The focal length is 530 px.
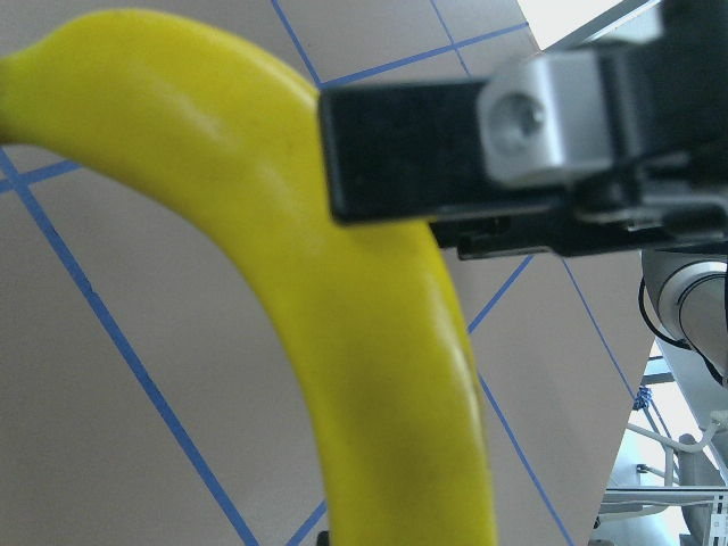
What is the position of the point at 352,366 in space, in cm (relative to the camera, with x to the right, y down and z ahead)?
(-0.3, 1.9, 11.0)

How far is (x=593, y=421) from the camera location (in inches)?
37.91

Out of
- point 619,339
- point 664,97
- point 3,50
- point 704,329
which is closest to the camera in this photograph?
point 664,97

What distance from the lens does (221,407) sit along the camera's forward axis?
0.488m

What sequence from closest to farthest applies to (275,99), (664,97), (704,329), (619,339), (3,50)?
(664,97) → (275,99) → (3,50) → (704,329) → (619,339)

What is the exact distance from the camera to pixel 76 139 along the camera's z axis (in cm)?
11.9

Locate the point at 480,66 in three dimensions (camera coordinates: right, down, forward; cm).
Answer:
(22.6, -40.6, 102.6)

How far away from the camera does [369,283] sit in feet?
0.362

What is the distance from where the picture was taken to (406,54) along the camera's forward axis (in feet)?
2.810

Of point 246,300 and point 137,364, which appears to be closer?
point 137,364

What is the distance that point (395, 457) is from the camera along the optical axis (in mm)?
112

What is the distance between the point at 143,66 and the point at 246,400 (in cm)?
43.4

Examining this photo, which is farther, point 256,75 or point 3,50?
point 3,50

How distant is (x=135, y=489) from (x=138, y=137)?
1.289 feet

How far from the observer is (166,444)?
0.447 m

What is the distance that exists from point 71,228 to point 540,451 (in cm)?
72.0

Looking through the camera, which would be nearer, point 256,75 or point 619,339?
point 256,75

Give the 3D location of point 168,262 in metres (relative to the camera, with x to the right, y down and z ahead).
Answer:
(-0.181, -0.012, 0.490)

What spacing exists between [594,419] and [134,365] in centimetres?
83.0

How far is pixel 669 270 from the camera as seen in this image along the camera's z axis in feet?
1.908

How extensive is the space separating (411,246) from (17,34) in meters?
0.496

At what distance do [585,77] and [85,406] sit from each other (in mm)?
438

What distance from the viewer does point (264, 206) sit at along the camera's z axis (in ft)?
0.360
